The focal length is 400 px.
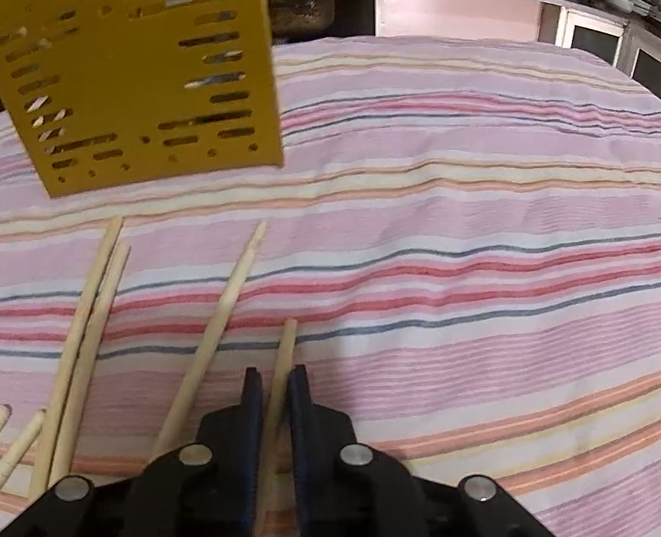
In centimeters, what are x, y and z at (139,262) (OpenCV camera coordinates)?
(-8.4, -0.3, 16.5)

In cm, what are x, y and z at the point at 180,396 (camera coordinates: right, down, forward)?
(-4.9, 4.3, 12.3)

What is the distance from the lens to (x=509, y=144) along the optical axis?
22.3 centimetres

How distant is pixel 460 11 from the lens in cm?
87.9

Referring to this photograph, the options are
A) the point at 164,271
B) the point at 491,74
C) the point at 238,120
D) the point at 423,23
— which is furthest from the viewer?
the point at 423,23

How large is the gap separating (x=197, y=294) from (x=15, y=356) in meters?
0.09

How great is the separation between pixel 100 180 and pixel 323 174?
0.13 meters

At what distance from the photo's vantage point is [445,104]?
0.25 metres

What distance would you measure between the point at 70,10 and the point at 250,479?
201 mm

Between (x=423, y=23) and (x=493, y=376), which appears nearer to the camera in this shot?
(x=493, y=376)

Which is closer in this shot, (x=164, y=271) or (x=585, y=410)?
(x=585, y=410)

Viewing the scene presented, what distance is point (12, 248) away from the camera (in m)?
0.17

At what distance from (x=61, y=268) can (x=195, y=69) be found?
117 millimetres

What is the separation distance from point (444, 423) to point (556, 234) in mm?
112

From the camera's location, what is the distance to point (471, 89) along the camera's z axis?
268 mm

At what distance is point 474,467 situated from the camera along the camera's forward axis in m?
0.11

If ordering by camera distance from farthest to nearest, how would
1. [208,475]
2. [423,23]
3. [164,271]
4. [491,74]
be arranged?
[423,23], [491,74], [164,271], [208,475]

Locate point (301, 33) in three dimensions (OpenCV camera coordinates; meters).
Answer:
(-0.055, -0.603, 0.910)

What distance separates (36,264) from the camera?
16.5 centimetres

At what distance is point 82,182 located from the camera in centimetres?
20.3

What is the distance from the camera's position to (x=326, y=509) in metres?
0.06

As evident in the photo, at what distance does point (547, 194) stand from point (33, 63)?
0.28 metres

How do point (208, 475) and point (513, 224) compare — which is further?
point (513, 224)
